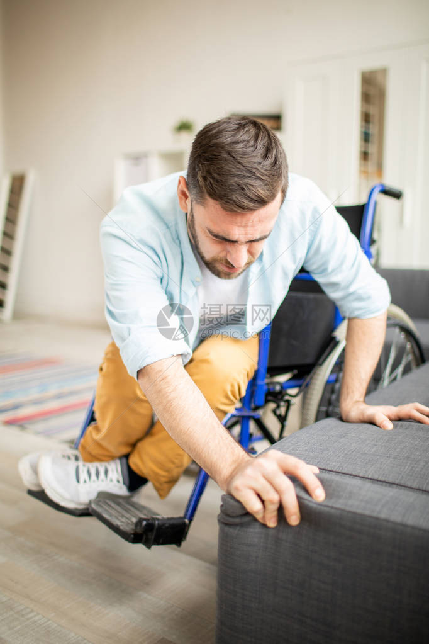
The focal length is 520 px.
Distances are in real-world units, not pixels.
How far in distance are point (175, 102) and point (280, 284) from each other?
369cm

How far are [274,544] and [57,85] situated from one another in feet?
17.9

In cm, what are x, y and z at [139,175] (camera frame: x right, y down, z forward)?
(-62, -121, 434)

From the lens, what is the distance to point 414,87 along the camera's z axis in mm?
2926

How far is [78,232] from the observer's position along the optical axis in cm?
511

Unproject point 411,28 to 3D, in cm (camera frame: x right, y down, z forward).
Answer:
(119, -177, 315)

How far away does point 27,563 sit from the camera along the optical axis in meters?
1.08

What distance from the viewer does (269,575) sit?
0.60 meters

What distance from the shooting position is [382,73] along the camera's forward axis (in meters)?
3.02

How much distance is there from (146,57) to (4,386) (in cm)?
321

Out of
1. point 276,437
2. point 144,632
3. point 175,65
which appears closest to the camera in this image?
point 144,632

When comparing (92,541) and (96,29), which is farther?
(96,29)

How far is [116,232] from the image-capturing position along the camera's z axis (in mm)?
945

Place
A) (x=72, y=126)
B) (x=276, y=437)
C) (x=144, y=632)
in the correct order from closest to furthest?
(x=144, y=632) → (x=276, y=437) → (x=72, y=126)

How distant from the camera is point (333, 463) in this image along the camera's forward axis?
688 millimetres

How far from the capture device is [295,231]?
106cm

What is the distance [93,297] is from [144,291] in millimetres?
4256

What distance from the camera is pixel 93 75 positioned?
15.9ft

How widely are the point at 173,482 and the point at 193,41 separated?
13.0 ft

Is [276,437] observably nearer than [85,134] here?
Yes

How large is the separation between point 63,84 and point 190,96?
1.62 meters

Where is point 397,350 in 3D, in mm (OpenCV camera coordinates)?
(672, 104, 1923)

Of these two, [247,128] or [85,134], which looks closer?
[247,128]
